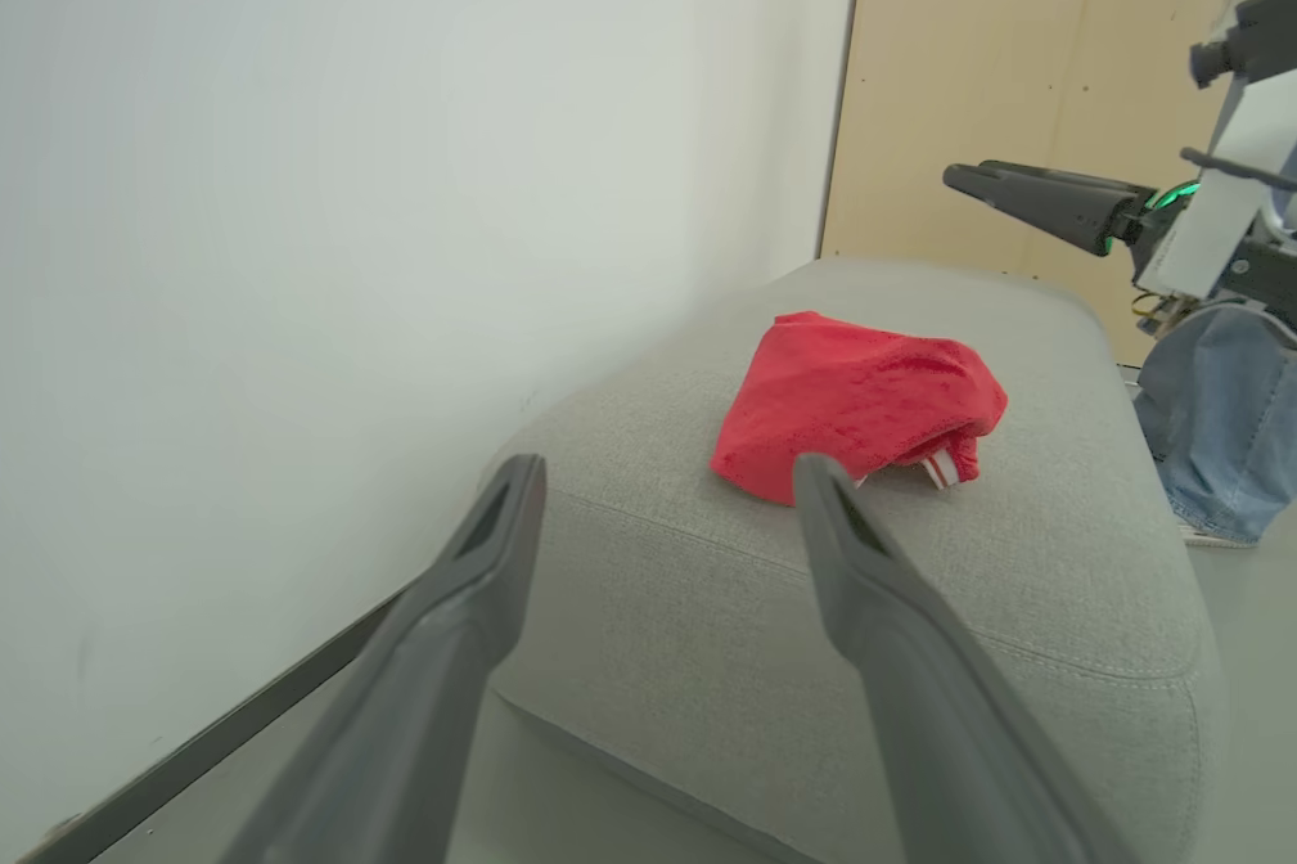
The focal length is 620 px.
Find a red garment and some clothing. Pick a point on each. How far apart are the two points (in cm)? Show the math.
Red garment: at (868, 396), depth ≈ 39.9 cm
Clothing: at (1239, 409), depth ≈ 86.6 cm
Gap in the image plane ≈ 68.8 cm
Depth gap = 86.6 - 39.9 = 46.7 cm
Total distance = √(gap in the image plane² + depth gap²) = √(68.8² + 46.7²) = 83.2 cm
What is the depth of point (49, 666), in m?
0.479
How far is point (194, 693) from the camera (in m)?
0.596
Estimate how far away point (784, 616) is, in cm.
41.3
